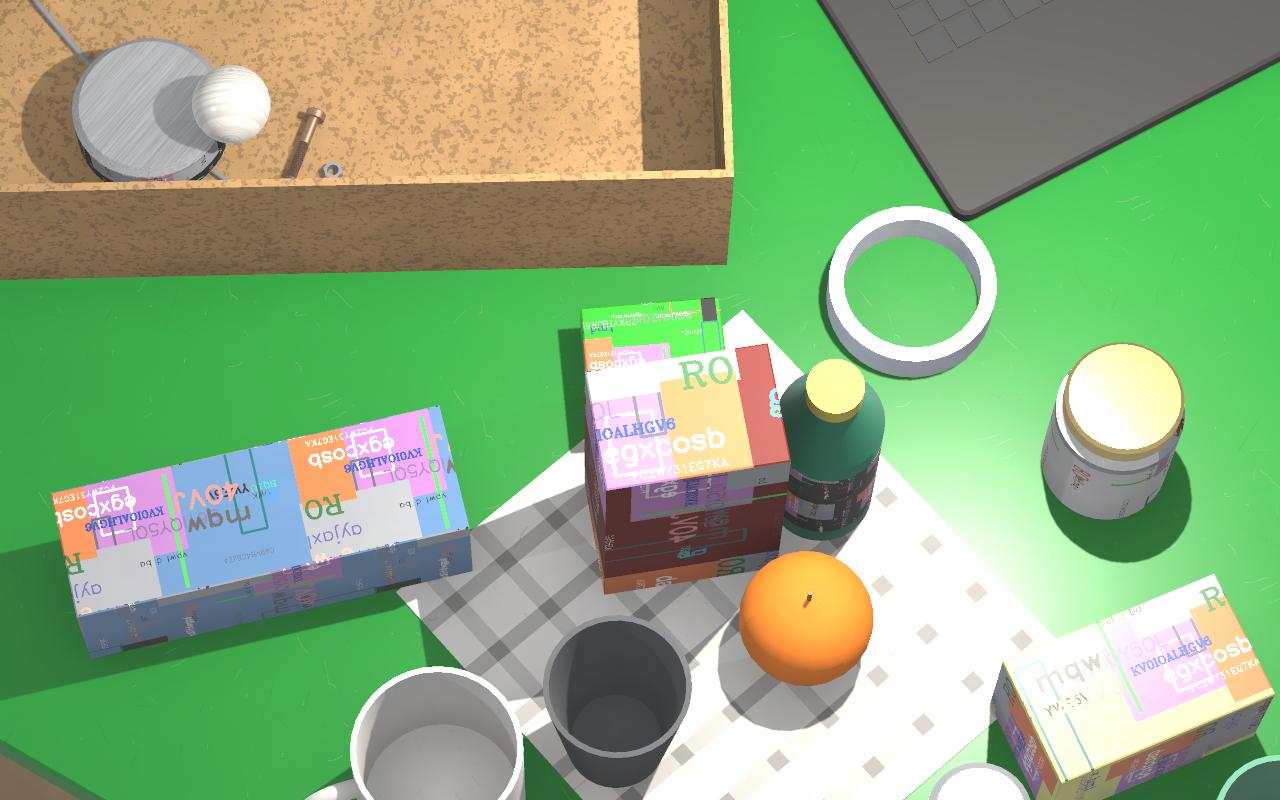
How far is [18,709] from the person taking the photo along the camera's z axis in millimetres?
2293

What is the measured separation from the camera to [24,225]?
2.312m

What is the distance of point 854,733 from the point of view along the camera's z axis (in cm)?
229.4

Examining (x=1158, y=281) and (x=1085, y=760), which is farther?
(x=1158, y=281)

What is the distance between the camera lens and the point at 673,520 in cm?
222.4

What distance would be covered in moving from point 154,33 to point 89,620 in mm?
374

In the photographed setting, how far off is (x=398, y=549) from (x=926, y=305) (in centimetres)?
33.8

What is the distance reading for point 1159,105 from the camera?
2.416 meters

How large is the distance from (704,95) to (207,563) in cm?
40.8

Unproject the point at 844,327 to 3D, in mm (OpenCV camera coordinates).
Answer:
(112, -40, 2353)

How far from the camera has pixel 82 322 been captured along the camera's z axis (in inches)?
93.44

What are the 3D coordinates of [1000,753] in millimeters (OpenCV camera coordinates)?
(192, 188, 2292)

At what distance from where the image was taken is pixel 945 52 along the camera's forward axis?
2.425 meters

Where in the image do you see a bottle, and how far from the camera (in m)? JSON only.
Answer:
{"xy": [831, 449], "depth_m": 2.219}

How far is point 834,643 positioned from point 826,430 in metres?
0.119

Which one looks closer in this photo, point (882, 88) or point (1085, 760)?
point (1085, 760)

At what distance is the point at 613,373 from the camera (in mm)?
2186
